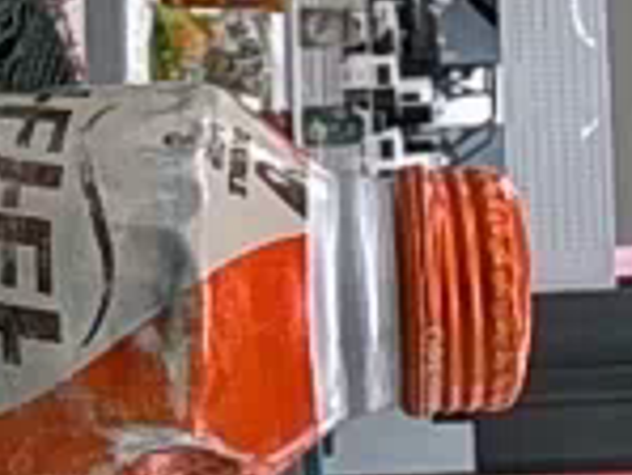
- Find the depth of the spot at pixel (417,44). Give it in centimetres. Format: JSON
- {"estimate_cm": 853.9}
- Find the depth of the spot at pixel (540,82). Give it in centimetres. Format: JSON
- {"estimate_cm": 170.5}
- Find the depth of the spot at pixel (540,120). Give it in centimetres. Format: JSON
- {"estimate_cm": 170.0}
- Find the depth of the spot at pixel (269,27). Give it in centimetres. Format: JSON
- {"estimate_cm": 172.5}
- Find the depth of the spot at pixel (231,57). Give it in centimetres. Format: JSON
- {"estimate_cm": 169.2}
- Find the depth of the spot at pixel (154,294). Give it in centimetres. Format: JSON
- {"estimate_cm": 11.7}
